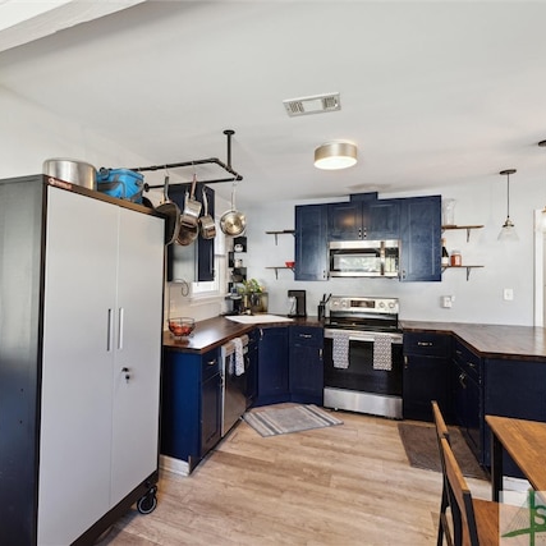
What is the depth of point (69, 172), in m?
1.819
